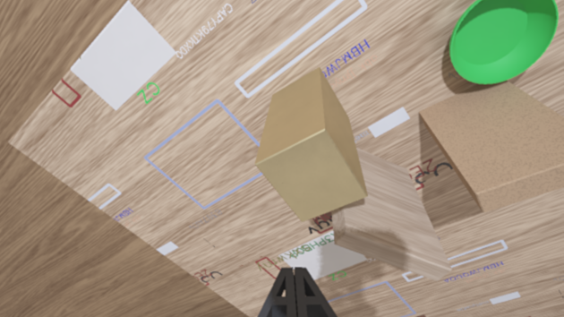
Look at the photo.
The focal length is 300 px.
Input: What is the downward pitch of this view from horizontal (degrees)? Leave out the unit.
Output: 56
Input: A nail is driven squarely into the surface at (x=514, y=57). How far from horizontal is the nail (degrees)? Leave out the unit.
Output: 36
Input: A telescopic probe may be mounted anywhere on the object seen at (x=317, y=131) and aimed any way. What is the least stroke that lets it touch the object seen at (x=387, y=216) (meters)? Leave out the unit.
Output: 0.013
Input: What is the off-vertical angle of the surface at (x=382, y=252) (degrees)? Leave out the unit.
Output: 90
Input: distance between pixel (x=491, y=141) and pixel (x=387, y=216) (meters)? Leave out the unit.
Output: 0.090
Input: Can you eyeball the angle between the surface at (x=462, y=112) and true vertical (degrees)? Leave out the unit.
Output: 0
